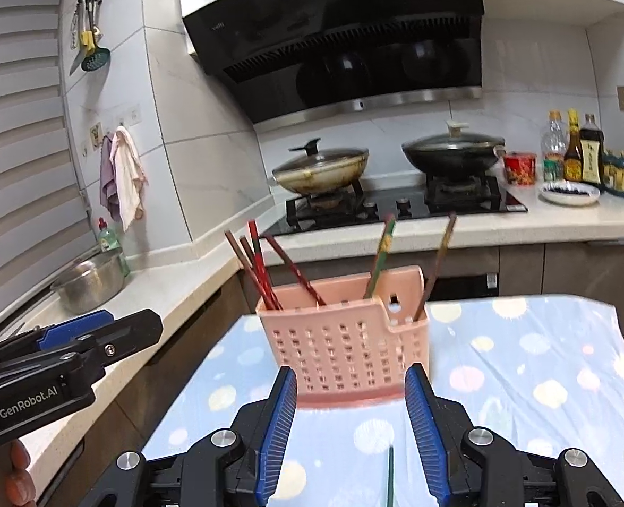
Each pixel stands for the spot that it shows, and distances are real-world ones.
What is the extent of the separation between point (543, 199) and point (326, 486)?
922 millimetres

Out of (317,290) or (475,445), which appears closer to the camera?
(475,445)

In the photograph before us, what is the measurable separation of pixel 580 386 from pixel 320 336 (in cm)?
33.3

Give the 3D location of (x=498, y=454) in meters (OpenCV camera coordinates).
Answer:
(0.046, 0.049, 0.060)

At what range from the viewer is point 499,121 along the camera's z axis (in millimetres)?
1034

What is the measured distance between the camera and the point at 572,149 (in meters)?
0.820

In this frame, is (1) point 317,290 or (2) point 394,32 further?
(2) point 394,32

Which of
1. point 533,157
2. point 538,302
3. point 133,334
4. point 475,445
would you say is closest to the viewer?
point 475,445

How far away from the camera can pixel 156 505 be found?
0.198ft

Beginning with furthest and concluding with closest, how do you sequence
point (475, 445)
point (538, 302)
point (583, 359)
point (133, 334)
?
point (538, 302)
point (583, 359)
point (133, 334)
point (475, 445)

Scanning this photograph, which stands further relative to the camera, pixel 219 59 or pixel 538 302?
pixel 219 59

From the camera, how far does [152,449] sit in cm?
35.8

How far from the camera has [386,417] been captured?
0.343m

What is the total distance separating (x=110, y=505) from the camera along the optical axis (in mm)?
51

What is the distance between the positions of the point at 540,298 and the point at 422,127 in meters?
0.886

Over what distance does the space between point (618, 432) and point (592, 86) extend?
133.1 cm

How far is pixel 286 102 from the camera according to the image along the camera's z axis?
1164 mm

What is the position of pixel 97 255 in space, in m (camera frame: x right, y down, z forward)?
(-0.738, -0.017, 0.957)

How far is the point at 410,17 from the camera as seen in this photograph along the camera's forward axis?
731 mm

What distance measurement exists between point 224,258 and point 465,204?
67.7cm

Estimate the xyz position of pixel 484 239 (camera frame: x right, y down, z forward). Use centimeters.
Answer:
(38.3, -4.1, 66.9)

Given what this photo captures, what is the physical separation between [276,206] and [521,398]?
1.216 metres

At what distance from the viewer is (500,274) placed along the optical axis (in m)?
0.699
